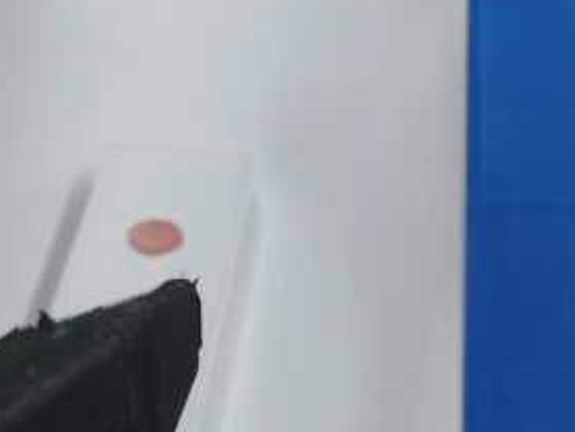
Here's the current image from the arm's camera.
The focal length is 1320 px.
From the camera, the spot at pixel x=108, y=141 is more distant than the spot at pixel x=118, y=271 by 8 cm.
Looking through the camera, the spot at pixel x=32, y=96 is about 56 cm away.
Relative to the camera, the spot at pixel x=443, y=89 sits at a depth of 57 cm.
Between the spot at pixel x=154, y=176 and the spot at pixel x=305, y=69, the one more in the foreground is the spot at pixel x=154, y=176.
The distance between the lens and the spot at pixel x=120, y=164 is 50 cm.
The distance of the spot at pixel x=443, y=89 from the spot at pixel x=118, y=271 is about 18 cm.
